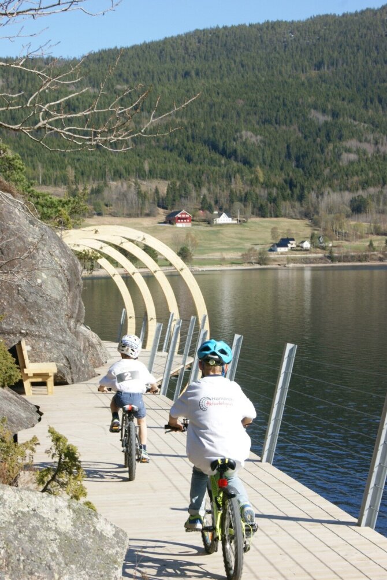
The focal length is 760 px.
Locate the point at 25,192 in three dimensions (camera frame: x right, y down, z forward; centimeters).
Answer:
(-538, -310, 2438)

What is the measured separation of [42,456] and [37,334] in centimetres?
507

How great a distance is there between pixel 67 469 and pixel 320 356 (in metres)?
22.0

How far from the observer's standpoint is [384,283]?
65.8 m

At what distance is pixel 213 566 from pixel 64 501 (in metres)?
1.08

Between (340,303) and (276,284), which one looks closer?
(340,303)

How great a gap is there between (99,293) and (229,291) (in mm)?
9463

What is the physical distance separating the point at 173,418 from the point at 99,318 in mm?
32021

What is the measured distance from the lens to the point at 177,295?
2084 inches

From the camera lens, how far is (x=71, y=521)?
3.57 m

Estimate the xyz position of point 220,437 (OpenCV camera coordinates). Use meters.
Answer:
(0.14, 0.76, 3.92)

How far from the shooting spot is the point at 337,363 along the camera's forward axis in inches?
952

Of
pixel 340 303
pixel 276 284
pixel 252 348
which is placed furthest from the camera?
pixel 276 284

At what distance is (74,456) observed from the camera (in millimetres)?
4523

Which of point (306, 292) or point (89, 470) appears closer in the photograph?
point (89, 470)

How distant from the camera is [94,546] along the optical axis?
3551 mm

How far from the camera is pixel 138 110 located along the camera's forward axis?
14.5 feet

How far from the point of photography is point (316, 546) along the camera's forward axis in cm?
462

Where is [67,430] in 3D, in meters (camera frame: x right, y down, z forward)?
(-1.40, 1.56, 8.48)

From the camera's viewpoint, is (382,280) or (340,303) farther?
(382,280)

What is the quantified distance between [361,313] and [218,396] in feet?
125

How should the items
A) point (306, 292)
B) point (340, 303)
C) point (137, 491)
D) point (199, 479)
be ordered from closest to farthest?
1. point (199, 479)
2. point (137, 491)
3. point (340, 303)
4. point (306, 292)

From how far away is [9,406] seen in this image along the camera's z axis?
859 cm
